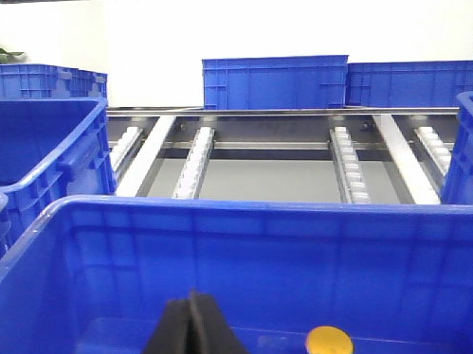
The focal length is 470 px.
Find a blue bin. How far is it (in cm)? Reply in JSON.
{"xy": [45, 338], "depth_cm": 44.5}
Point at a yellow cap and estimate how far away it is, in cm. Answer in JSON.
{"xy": [330, 347], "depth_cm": 40.0}
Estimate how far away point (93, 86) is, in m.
1.959
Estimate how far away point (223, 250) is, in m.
0.472
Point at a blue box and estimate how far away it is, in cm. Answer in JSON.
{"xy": [288, 82], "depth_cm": 146.1}
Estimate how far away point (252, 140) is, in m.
1.127
